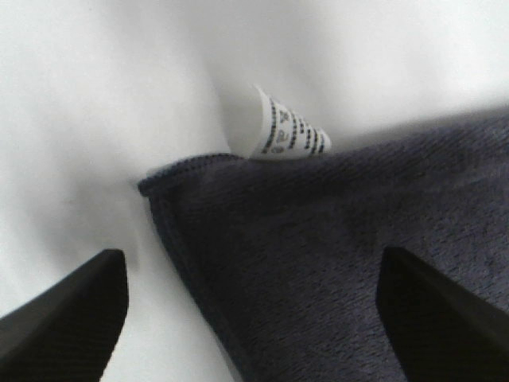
Query: Measured only along the gripper's pointing direction, how far away from the fingertips is the dark charcoal towel at 274,244?
Result: about 2.0 cm
Query: distance left right from fingers to the dark charcoal towel at 274,244?
Result: right 0.8 cm
